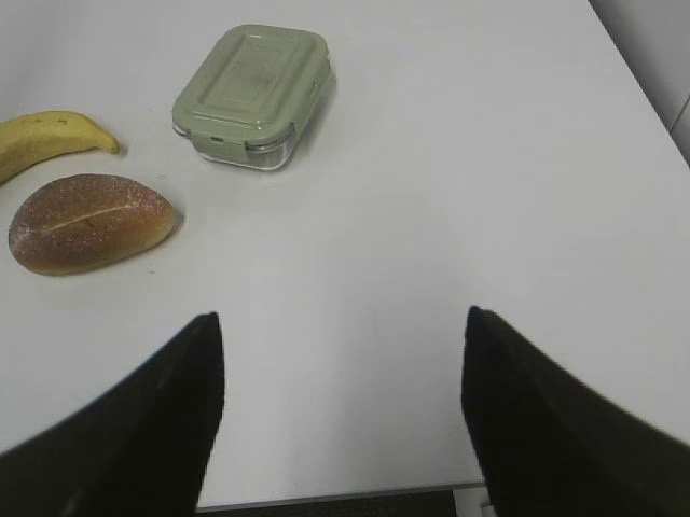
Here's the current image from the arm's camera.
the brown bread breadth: 7.0 centimetres
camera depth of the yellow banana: 45.1 centimetres
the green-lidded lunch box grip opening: 10.8 centimetres
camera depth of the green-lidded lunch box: 42.5 centimetres
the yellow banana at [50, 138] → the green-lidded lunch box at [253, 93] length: 18.1 centimetres
